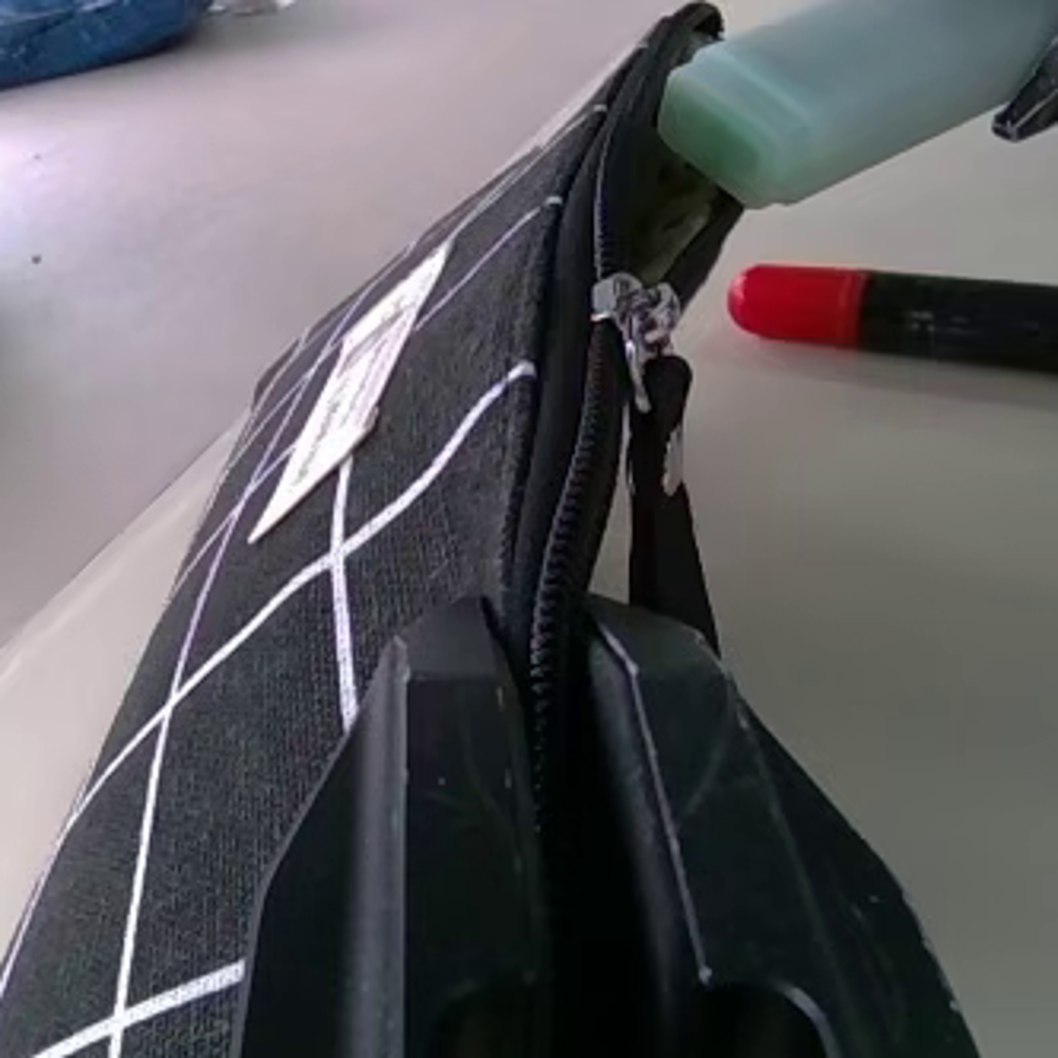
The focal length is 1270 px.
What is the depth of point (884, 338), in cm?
27.6
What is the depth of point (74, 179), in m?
0.47
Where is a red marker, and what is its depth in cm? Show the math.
Pixel: (1040, 332)
Endpoints: (1037, 374), (1044, 288)
Size in pixels = √((1044 - 1037)² + (374 - 288)²) = 86 px
Actual size ≈ 1.8 cm
Distance from the camera = focal length × actual size / size in pixels = 1270 × 1.8 / 86 = 26.6 cm
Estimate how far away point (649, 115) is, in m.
0.15
